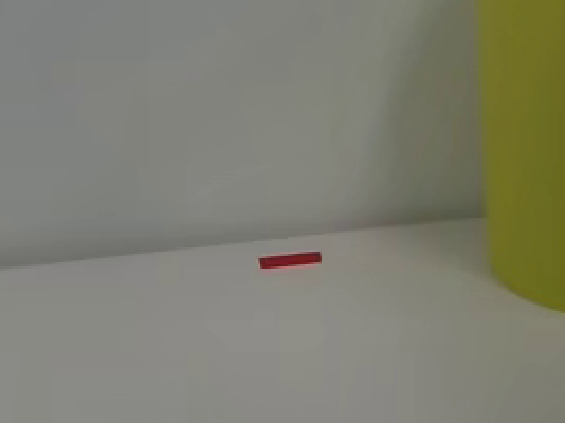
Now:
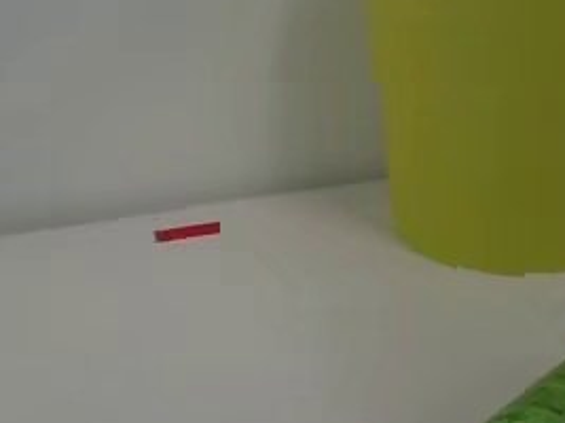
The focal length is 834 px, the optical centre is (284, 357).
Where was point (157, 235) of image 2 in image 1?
[260, 261]
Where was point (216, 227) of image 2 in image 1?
[317, 257]
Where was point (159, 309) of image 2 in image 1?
[261, 334]
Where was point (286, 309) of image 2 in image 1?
[381, 341]
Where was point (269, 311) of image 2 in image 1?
[365, 342]
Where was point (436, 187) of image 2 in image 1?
[535, 231]
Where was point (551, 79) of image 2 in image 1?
out of view
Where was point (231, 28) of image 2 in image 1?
[343, 70]
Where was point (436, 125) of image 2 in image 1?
[538, 173]
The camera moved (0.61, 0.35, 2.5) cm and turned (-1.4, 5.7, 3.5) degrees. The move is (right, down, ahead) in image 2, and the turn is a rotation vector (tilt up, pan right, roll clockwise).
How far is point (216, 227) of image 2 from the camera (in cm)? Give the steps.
In image 1: (317, 257)
Lens distortion: small
Corrected for the turn = (317, 257) rotated by (1.4, -5.7, -3.5) degrees = (227, 237)
Parallax in x = 227 - 216 = 11 px
Pixels from centre = 227 - 284 = -57 px
Depth = (focal length * move right - pixels from centre * move ahead) / parallax = (834 * 0.61 - (-57) * 2.5) / 11 = (508.74 - (-142.5)) / 11 = 651.24 / 11 = 59.2 cm
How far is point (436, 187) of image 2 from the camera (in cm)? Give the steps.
In image 1: (535, 231)
Lens distortion: small
Corrected for the turn = (535, 231) rotated by (1.4, -5.7, -3.5) degrees = (439, 201)
Parallax in y = 201 - 187 = 14 px
Pixels from centre = 201 - 357 = -156 px
Depth = (focal length * move down - pixels from centre * move ahead) / parallax = (834 * 0.35 - (-156) * 2.5) / 14 = (291.9 - (-390)) / 14 = 681.9 / 14 = 48.7 cm
